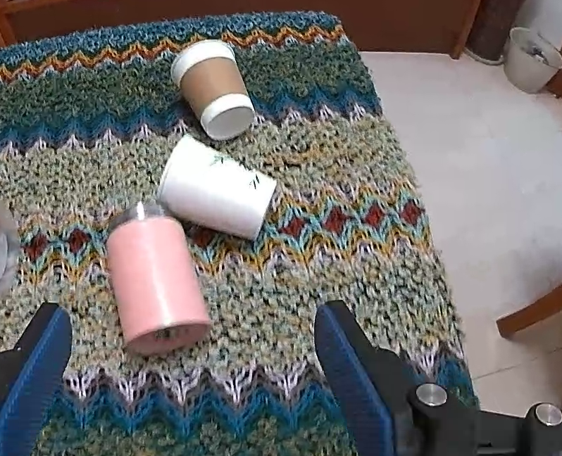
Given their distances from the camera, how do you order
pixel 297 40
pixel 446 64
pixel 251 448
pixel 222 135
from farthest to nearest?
pixel 446 64, pixel 297 40, pixel 222 135, pixel 251 448

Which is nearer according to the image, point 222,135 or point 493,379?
point 222,135

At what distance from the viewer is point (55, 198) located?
0.383 metres

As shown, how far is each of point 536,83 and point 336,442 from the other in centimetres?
176.1

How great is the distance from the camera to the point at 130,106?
44.9 centimetres

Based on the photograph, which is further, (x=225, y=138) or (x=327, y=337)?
(x=225, y=138)

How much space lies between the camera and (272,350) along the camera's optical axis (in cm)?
33.6

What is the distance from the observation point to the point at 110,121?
0.438 meters

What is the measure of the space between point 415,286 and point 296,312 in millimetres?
110

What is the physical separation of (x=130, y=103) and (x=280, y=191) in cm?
20.1

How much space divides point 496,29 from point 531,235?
0.850 metres

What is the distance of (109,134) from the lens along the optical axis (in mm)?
430

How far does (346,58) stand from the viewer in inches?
20.29

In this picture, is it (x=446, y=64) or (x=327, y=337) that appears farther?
(x=446, y=64)

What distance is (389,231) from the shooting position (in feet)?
1.307

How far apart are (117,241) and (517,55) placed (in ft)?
5.781

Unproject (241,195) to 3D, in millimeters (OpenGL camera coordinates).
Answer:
(-30, 25, -338)

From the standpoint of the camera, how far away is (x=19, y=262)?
1.140 feet

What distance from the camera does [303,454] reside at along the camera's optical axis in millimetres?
298

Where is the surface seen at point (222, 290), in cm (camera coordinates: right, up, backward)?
(-4.7, -5.2, -35.6)

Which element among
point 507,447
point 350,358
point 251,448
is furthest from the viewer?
point 251,448

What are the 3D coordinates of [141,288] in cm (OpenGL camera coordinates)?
(-9.5, -4.3, -28.7)

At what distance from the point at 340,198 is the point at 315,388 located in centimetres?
17.7
